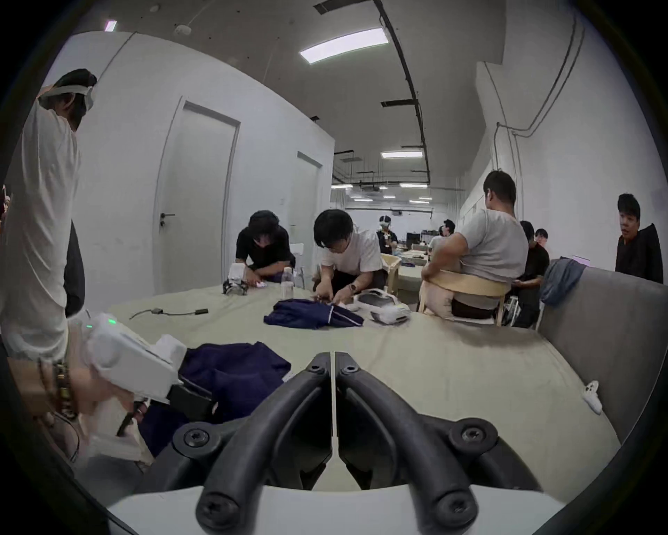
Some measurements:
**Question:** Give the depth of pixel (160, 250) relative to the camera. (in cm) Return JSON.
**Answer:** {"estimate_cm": 147.1}

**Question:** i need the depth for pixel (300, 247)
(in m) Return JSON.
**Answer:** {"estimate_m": 2.139}

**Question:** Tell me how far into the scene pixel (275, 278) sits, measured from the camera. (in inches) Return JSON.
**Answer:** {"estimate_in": 60.0}

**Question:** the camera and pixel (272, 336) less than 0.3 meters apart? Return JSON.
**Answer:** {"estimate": false}

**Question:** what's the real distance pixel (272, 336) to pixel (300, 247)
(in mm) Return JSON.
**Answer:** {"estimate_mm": 1573}

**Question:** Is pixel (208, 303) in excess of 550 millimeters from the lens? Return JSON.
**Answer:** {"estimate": true}

